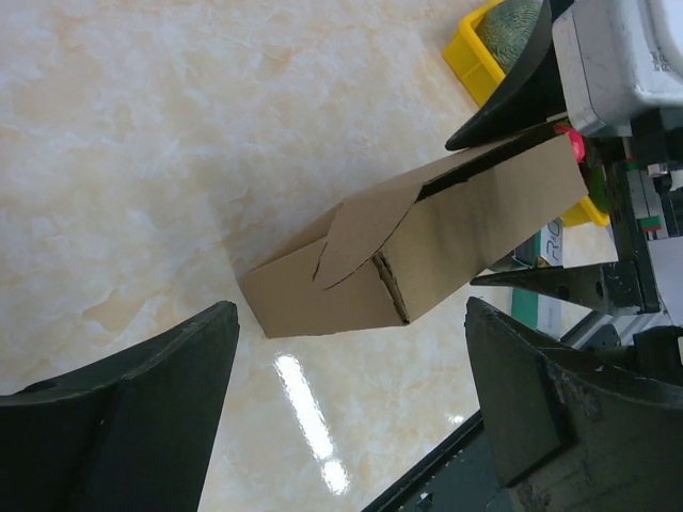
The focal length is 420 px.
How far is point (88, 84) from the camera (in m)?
0.345
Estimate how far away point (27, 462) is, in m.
0.057
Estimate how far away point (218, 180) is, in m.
0.383
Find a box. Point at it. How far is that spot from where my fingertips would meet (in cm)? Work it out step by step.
Where the fingertips would meet: pixel (349, 310), depth ≈ 14.9 cm
Box: pixel (407, 240), depth ≈ 22.8 cm
Ahead = object depth − fingertip depth = 22.8 − 14.9 = 7.9 cm
Right of the fingertips ≈ 3.2 cm
Down from the fingertips ≈ -2.8 cm
Straight-line distance = √(ahead² + right² + down²) = √(7.9² + 3.2² + (-2.8)²) = 9.0 cm
